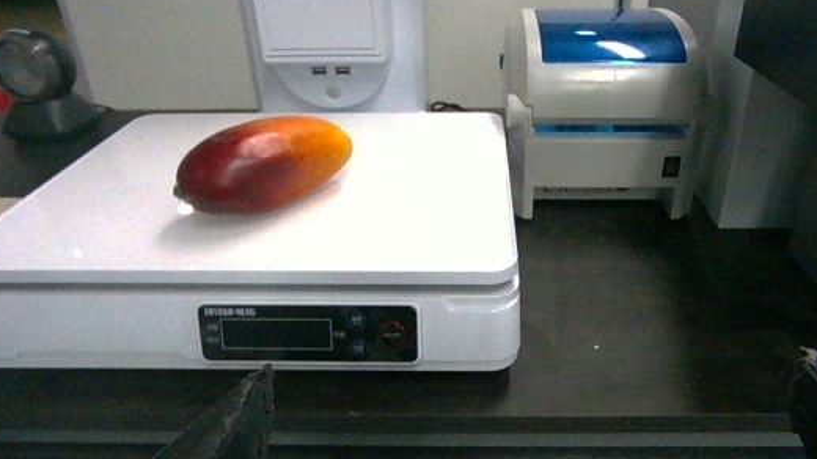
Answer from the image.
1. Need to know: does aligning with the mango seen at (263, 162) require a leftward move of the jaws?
Yes
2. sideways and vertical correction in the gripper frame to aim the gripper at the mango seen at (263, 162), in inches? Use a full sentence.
To center the mango seen at (263, 162) on the tool axis, the gripper moves 5.6 inches to the left and 3.3 inches down.
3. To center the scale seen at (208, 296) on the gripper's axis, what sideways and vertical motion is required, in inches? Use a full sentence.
The alignment correction needed for the scale seen at (208, 296) in the tool frame is 6.5 inches to the left and 5.6 inches down.
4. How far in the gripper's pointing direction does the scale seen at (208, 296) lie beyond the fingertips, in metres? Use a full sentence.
Along where the gripper points, the separation between its tips and the scale seen at (208, 296) is 0.232 metres.
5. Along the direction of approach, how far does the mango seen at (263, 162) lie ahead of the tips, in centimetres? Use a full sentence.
The axial distance from the jaws to the mango seen at (263, 162) is 29.4 centimetres.
